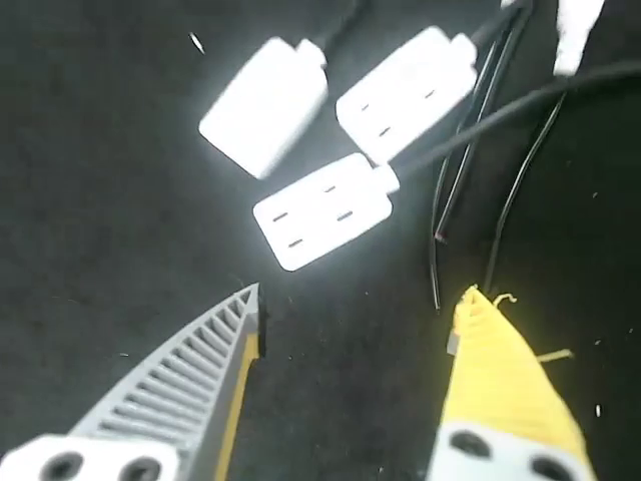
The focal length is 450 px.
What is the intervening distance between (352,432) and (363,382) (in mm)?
22

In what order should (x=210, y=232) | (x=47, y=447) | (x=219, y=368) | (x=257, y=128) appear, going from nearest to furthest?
(x=47, y=447) → (x=219, y=368) → (x=257, y=128) → (x=210, y=232)

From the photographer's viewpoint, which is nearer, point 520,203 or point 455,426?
point 455,426

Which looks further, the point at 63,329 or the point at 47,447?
the point at 63,329

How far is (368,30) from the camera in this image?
0.188 meters

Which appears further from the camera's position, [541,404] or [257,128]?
[257,128]

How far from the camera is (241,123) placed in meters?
0.173

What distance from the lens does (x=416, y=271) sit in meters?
0.185

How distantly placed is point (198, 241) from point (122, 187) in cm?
4.2

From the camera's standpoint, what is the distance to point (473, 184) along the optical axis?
0.598ft

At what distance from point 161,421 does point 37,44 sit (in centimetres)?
19.9

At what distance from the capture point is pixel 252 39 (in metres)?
0.194

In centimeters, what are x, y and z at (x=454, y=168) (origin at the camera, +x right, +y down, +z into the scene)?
(5.8, -2.6, 18.2)

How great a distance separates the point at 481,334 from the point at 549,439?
0.106ft

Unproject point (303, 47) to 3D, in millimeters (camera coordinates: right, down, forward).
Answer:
(-2, -75, 183)

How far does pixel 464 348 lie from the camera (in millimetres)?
102

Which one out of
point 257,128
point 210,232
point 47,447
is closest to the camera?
point 47,447

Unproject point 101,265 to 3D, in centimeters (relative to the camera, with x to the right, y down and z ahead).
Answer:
(-9.2, 1.3, 20.4)

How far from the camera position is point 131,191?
202mm

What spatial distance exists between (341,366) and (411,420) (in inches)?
1.40

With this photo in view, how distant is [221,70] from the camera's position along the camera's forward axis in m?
0.196

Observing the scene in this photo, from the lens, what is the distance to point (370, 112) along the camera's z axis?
0.548ft
